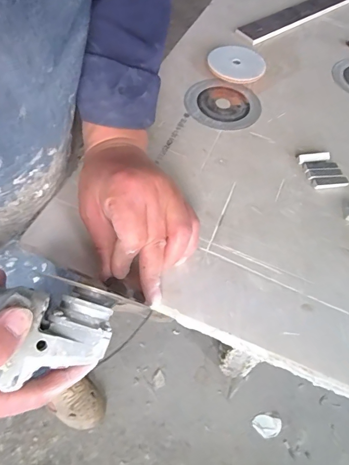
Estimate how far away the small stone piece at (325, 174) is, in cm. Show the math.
Edge pixels: (305, 174), (340, 171)
True size ~ 3.9 cm
Apparent size = sqrt((340 - 305)**2 + (174 - 171)**2) = 35 px
Focal length ~ 380 px
Distance = focal length * true size / apparent size = 380 * 3.9 / 35 = 42.3 cm
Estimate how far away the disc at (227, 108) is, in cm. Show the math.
Edge pixels: (184, 96), (260, 115)
True size ~ 10.0 cm
Apparent size = sqrt((260 - 184)**2 + (115 - 96)**2) = 78 px
Distance = focal length * true size / apparent size = 380 * 10.0 / 78 = 48.7 cm
